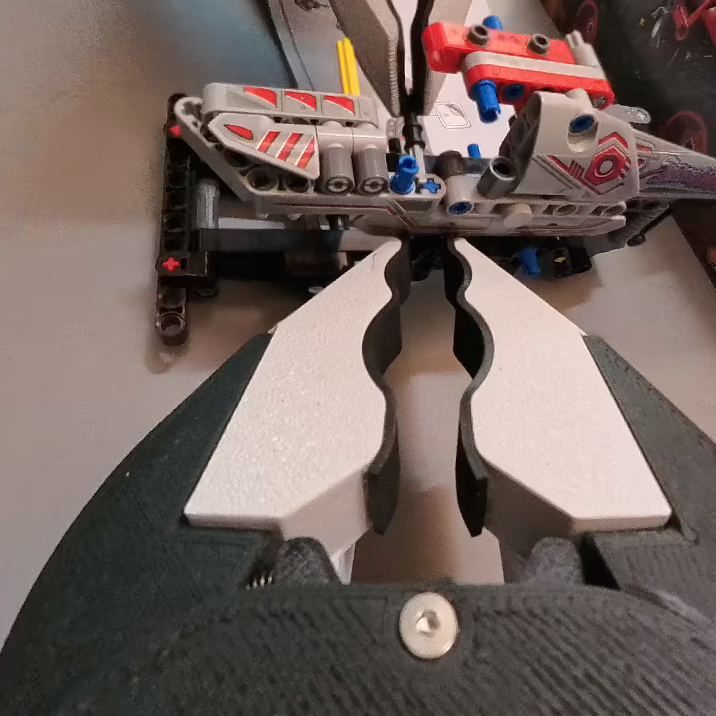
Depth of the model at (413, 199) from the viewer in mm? Close to 117 mm.
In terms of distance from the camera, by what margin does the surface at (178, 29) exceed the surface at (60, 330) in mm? Looks like 42 mm.
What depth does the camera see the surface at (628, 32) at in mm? Somewhere near 222 mm.
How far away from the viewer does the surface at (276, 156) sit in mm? Around 108 mm.
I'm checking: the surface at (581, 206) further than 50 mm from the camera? yes
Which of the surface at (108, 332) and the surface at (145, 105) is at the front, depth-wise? the surface at (108, 332)
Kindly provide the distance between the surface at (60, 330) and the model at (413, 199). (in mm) ~105 mm
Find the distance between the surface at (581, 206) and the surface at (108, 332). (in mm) I get 138 mm.
